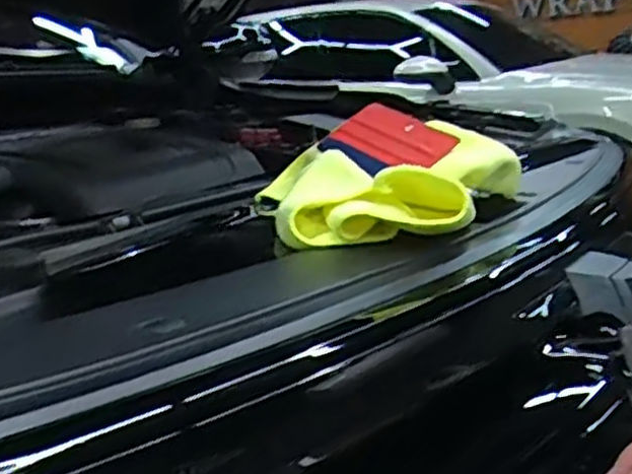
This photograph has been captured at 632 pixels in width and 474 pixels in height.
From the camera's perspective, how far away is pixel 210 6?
64.99 inches

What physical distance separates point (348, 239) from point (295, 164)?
18.9cm

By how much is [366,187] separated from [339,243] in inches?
1.90

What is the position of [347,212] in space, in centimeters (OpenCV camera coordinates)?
(2.0, -1.6, 49.3)

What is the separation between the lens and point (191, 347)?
0.365 m

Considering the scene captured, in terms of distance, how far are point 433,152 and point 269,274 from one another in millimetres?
182

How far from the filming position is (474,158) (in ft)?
1.948

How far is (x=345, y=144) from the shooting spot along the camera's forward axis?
2.063 ft

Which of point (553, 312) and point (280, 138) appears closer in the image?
point (553, 312)

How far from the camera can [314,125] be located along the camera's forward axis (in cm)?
133.7

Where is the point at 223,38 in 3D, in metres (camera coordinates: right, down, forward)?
(-0.260, -0.562, 2.187)

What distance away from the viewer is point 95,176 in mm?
860

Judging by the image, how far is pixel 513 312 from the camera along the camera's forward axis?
0.489 metres

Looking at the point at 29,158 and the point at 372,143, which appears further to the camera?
the point at 29,158

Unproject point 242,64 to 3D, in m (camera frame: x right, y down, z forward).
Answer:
(-0.212, -0.501, 2.245)

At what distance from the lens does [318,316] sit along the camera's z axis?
415 mm

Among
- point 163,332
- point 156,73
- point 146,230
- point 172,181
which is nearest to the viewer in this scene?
point 163,332

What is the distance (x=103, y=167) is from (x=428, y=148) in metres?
0.432

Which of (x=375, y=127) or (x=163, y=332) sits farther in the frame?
(x=375, y=127)

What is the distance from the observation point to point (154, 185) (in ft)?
2.842

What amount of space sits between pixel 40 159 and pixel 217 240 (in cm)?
38.5

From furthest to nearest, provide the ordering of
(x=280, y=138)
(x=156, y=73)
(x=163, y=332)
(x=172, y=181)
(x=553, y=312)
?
(x=156, y=73), (x=280, y=138), (x=172, y=181), (x=553, y=312), (x=163, y=332)

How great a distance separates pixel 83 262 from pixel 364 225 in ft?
0.708
